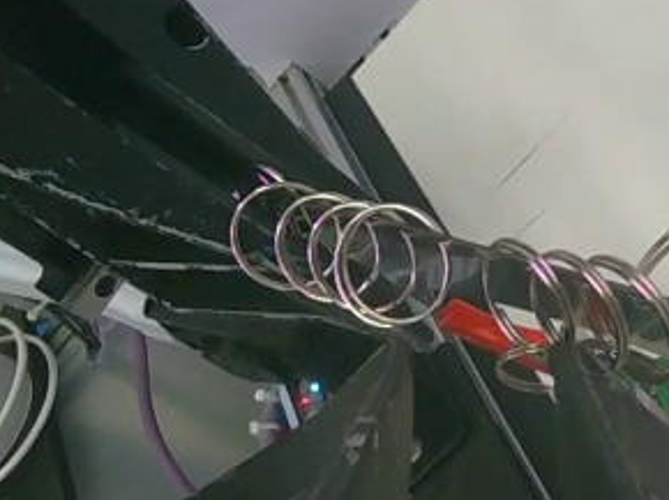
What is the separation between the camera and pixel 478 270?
17.9 centimetres

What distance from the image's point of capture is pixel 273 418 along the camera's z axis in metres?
0.618

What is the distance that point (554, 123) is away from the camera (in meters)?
0.536

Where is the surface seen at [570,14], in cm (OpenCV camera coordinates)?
(15.2, -15.2, 56.3)

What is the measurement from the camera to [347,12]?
0.776m

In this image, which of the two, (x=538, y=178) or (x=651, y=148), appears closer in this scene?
(x=651, y=148)

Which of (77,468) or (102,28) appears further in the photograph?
(77,468)

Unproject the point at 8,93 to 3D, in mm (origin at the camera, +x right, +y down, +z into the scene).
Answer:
(-60, -29, 180)

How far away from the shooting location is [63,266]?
0.756ft

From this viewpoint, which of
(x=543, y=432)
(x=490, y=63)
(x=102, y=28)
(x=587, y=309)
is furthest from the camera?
(x=490, y=63)

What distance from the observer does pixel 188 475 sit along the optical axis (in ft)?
2.170

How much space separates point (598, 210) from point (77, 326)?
1.690 feet

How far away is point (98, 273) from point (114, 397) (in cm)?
56.3

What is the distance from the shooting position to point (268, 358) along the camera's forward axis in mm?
482

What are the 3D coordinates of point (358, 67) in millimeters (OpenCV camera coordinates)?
(21, -144, 718)

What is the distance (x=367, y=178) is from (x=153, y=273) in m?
0.448

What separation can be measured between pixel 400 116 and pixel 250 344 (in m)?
0.250

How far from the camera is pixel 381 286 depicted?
19.1cm

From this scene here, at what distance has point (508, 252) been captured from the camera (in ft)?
0.550

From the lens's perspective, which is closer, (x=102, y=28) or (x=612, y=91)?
(x=102, y=28)

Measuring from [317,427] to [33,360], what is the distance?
771 mm

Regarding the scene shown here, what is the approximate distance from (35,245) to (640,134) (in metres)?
0.358

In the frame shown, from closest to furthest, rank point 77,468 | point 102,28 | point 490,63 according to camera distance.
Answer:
point 102,28, point 490,63, point 77,468
